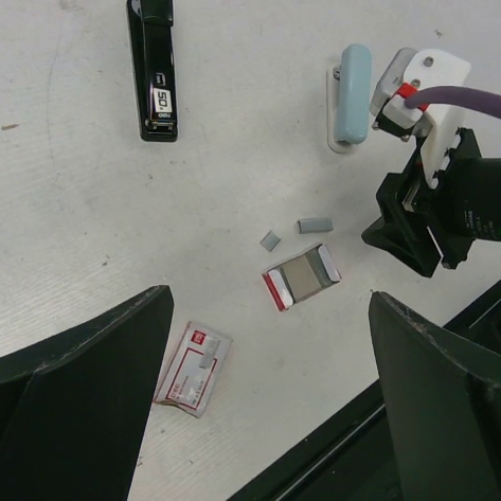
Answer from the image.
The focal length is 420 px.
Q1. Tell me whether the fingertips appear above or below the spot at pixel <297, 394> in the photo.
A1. above

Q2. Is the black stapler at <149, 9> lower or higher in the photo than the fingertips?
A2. higher

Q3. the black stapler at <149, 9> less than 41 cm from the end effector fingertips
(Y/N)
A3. Y

